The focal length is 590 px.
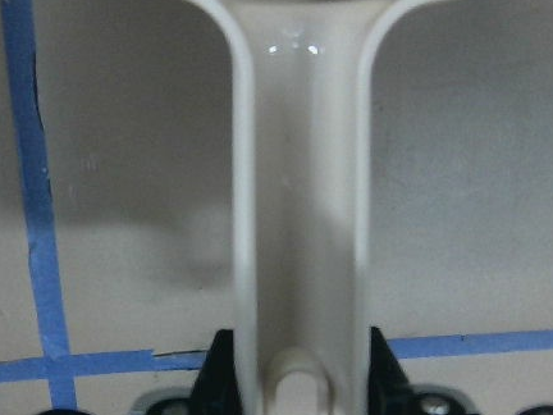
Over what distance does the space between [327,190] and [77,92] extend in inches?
4.12

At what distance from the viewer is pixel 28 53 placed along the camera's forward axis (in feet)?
0.656

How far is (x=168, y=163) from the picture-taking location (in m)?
0.215

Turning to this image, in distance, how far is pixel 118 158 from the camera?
21.2 cm

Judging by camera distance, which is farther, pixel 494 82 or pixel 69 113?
pixel 494 82

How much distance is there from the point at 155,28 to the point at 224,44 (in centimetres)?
2.4

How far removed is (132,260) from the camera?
21.9 cm

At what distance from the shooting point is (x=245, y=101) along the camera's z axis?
137 millimetres

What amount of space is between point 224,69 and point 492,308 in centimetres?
14.6

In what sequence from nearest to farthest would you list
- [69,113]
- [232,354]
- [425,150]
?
[232,354] → [69,113] → [425,150]

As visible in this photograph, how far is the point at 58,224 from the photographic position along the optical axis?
212 millimetres

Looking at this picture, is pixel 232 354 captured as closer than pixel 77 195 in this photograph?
Yes

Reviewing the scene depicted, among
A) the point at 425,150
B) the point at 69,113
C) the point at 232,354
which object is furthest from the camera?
the point at 425,150

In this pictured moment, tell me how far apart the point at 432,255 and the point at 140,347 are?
0.121 metres

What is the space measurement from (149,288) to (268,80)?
10.4cm

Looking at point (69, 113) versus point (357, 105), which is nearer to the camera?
point (357, 105)

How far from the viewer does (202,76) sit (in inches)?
8.31

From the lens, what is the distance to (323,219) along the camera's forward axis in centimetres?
15.1

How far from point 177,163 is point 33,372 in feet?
0.321

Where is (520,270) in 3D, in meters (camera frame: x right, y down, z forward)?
(0.100, 0.026, 0.248)

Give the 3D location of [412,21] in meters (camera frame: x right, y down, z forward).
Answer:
(0.049, -0.067, 0.220)

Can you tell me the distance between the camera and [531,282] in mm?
250

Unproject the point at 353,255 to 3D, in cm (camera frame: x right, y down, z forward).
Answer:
(1.9, 1.2, 14.4)
